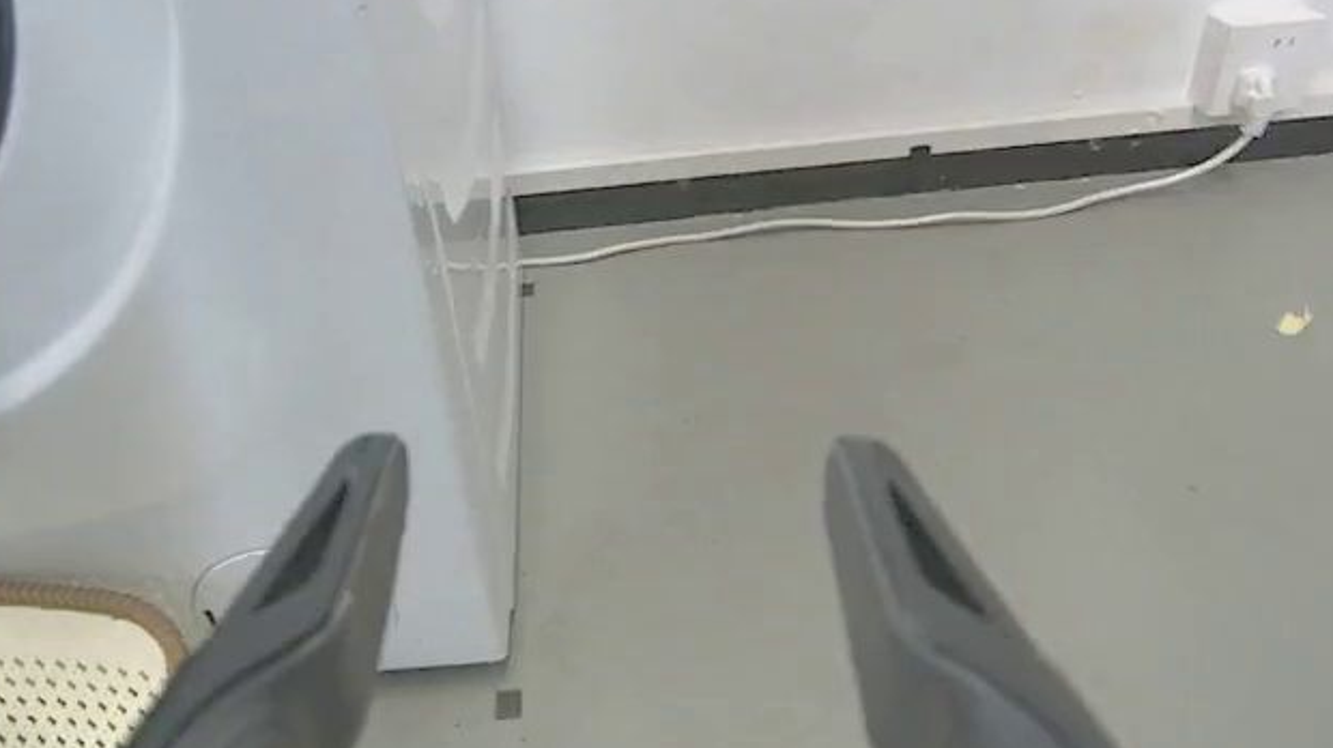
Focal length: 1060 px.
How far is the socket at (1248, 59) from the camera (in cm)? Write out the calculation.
Physical size ≈ 10.6 cm
Edge pixels: (1198, 59), (1319, 59)
Size in pixels = 1319 − 1198 = 121 px
Distance = focal length × physical size / size in pixels = 1060 × 10.6 / 121 = 92.9 cm
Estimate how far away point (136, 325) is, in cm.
46.6
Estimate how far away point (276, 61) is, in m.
0.39
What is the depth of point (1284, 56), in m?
0.94
